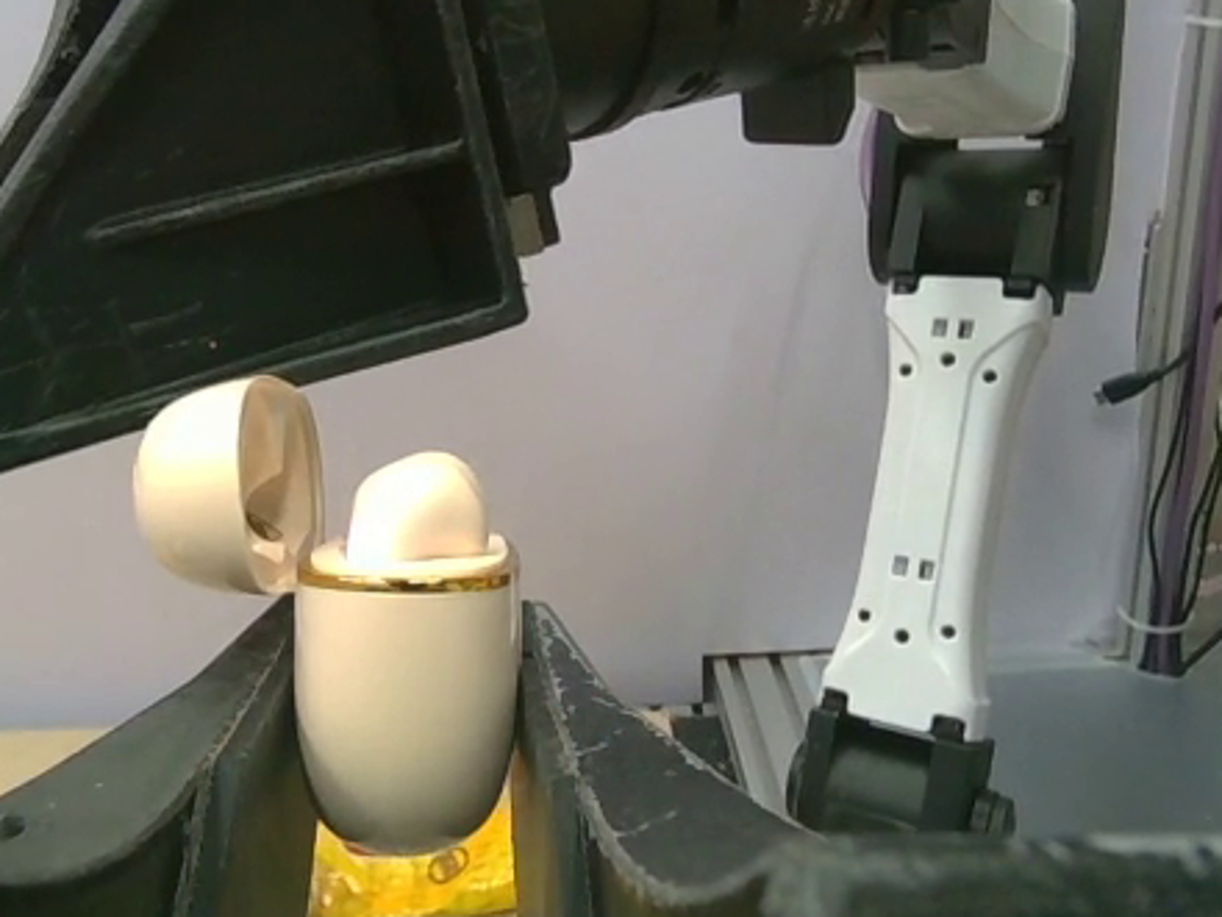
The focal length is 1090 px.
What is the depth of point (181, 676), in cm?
83.5
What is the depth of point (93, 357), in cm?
13.3
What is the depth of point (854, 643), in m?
0.47
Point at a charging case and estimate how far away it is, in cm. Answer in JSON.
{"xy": [406, 657], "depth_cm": 10.3}
